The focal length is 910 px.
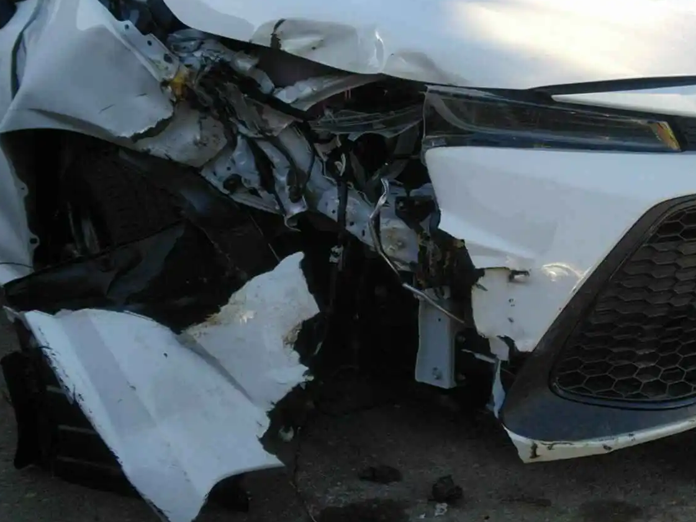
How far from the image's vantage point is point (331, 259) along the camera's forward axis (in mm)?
2003

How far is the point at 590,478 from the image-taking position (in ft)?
6.58

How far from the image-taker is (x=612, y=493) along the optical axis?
194cm

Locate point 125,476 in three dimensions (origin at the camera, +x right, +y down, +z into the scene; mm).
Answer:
(-421, 408, 1803)

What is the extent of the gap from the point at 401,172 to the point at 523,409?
524 mm

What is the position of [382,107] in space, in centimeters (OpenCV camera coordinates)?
(7, -31, 184)

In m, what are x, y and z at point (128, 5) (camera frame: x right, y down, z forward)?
(-0.50, -0.58, 2.08)

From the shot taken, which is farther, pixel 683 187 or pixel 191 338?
pixel 191 338

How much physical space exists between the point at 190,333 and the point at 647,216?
951mm

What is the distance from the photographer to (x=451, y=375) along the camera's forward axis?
70.8 inches

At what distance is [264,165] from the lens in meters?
1.99

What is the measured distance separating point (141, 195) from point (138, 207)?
4 cm

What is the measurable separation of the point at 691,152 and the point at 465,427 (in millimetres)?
907

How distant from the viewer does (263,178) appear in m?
2.00

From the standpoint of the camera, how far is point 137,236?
2212mm

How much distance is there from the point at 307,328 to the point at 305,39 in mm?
599

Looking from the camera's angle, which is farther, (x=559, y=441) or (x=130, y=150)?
(x=130, y=150)

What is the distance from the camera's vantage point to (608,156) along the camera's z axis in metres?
1.62

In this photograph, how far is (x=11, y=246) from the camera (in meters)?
2.69

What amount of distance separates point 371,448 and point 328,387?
302mm

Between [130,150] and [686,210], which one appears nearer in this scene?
[686,210]
